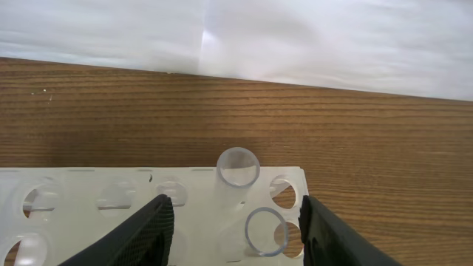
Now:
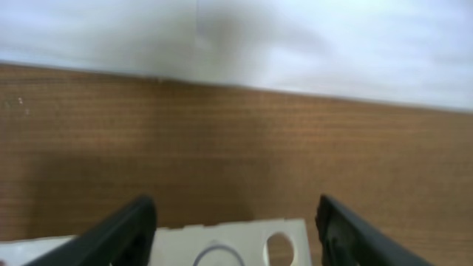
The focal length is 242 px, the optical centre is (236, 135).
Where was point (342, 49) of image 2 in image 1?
[325, 38]
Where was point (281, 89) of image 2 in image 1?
[275, 79]
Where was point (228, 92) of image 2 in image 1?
[228, 83]
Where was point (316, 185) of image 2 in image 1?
[312, 159]
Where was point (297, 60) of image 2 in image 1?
[288, 49]
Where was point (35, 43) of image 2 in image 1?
[61, 38]
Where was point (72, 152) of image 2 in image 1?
[91, 132]
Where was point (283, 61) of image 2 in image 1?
[276, 51]
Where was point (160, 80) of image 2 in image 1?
[168, 73]
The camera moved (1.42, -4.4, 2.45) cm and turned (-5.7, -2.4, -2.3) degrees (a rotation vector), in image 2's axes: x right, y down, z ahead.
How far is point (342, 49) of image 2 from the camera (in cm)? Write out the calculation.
Match in image 1: (325, 38)
Lens distortion: small
Corrected for the turn = (325, 38) rotated by (5.7, 2.4, 2.3) degrees = (346, 11)
Disparity in y = 11 − 49 = -38 px
Pixels from centre = 11 − 135 = -124 px
Depth = (focal length × move down − pixels from centre × move ahead) ÷ disparity = (242 × (-4.4) − (-124) × 2.45) ÷ (-38) = (-1064.8 − (-303.8)) ÷ (-38) = -761 ÷ (-38) = 20.0 cm
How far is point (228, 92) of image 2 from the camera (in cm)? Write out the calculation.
Match in image 1: (228, 83)
Lens distortion: small
Corrected for the turn = (228, 83) rotated by (5.7, 2.4, 2.3) degrees = (241, 57)
Disparity in y = 57 − 92 = -35 px
Pixels from centre = 57 − 135 = -78 px
Depth = (focal length × move down − pixels from centre × move ahead) ÷ disparity = (242 × (-4.4) − (-78) × 2.45) ÷ (-35) = (-1064.8 − (-191.1)) ÷ (-35) = -873.7 ÷ (-35) = 25.0 cm
